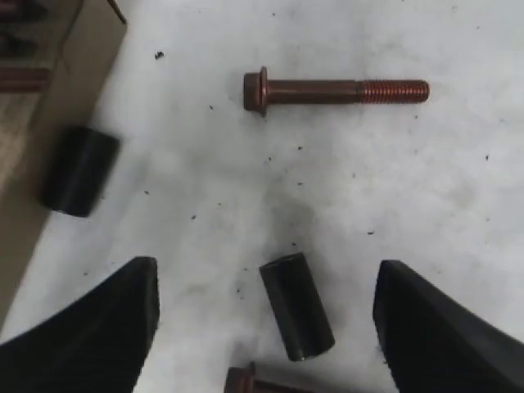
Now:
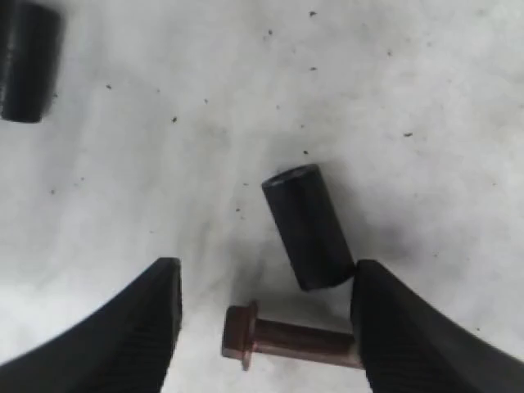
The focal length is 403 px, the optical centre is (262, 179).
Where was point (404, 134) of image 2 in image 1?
[367, 232]
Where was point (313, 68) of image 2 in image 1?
[300, 183]
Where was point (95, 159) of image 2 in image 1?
[127, 246]
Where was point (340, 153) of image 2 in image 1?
[320, 246]
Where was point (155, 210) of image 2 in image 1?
[171, 290]
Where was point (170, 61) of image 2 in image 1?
[194, 175]
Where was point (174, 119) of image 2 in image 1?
[193, 217]
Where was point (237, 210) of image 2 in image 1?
[238, 290]
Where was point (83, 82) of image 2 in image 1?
[126, 187]
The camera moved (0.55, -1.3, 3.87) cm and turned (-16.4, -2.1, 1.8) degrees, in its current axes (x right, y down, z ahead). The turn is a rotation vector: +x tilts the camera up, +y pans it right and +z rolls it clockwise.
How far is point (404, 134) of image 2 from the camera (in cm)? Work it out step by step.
Match in image 1: (367, 232)
Lens distortion: small
Without the rotation = (367, 232) rotated by (16.4, 2.1, -1.8) degrees = (383, 112)
Parallax in y = 112 - 134 = -22 px
Pixels from centre = 112 - 179 = -67 px
Depth = (focal length * move down - pixels from centre * move ahead) / parallax = (403 * (-1.3) - (-67) * 3.87) / (-22) = (-523.9 - (-259.29)) / (-22) = -264.61 / (-22) = 12.0 cm
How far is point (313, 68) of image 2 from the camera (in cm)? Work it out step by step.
Match in image 1: (300, 183)
Lens distortion: small
Without the rotation = (300, 183) rotated by (16.4, 2.1, -1.8) degrees = (315, 63)
Parallax in y = 63 - 68 = -5 px, too small to triangulate
Estimated depth ~ 12.5 cm
